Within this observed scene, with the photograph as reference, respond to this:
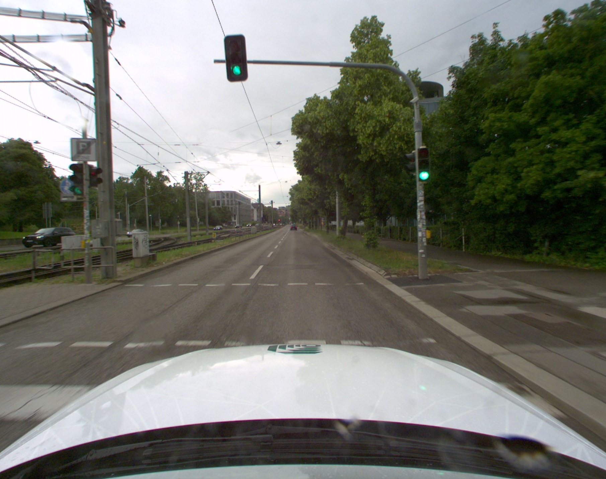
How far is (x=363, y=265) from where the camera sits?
11361mm

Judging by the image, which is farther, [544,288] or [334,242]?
[334,242]

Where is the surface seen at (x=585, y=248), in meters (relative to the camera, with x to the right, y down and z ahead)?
(7.97, 0.24, 9.57)

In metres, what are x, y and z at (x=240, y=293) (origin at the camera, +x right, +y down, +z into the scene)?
(-1.39, 1.17, 7.18)

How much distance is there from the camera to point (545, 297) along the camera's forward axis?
614cm

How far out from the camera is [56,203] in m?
45.6

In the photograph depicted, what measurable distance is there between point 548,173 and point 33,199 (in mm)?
53520

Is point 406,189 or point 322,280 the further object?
point 406,189

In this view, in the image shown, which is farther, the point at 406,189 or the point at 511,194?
the point at 406,189

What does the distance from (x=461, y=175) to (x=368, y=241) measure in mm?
5104

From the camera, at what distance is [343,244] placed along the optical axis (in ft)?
67.3

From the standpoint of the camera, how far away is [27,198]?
4098 cm

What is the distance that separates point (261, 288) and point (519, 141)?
10.7 metres

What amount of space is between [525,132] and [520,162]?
64.2 inches

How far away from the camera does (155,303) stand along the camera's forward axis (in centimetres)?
628

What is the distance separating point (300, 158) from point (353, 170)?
3196mm

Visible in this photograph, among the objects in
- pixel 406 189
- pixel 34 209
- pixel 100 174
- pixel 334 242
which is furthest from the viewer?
pixel 34 209

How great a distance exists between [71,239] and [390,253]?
68.2 ft

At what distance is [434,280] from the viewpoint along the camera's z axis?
8.03 m

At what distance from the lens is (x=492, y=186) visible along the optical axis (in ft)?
35.2

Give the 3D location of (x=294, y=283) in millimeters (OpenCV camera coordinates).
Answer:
(-231, 1080, 8221)

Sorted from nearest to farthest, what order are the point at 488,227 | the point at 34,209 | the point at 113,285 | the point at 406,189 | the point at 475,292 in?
the point at 475,292 → the point at 113,285 → the point at 488,227 → the point at 406,189 → the point at 34,209

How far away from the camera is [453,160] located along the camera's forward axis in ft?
51.5
